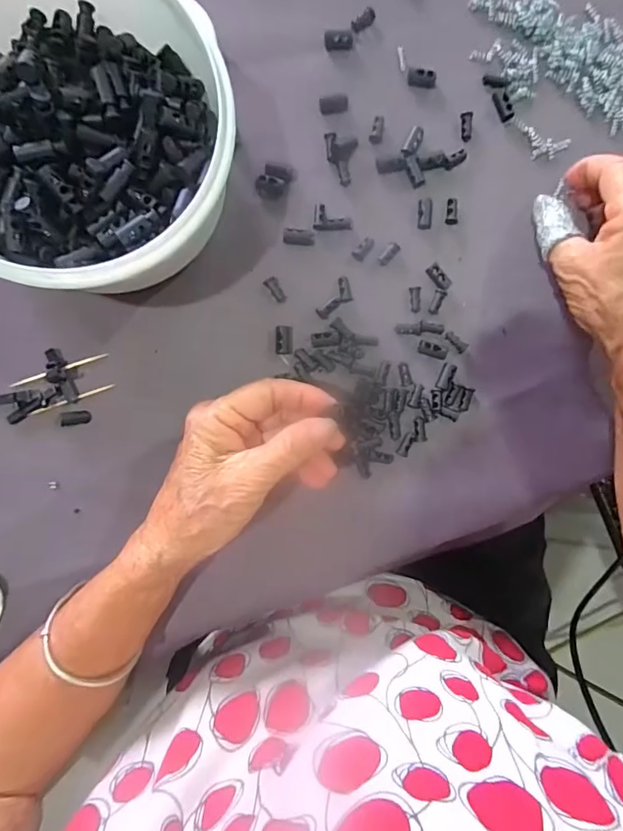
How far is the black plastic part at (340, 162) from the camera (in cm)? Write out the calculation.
Opposite edges: (344, 138), (344, 186)
Actual size ~ 3.1 cm
Size in the image = 186 - 138 = 48 px
Focal length ~ 470 px
Distance = focal length * actual size / size in the image = 470 * 3.1 / 48 = 30.4 cm
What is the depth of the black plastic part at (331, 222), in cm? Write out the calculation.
Opposite edges: (312, 224), (352, 224)
Actual size ~ 2.6 cm
Size in the image = 352 - 312 = 40 px
Distance = focal length * actual size / size in the image = 470 * 2.6 / 40 = 30.6 cm
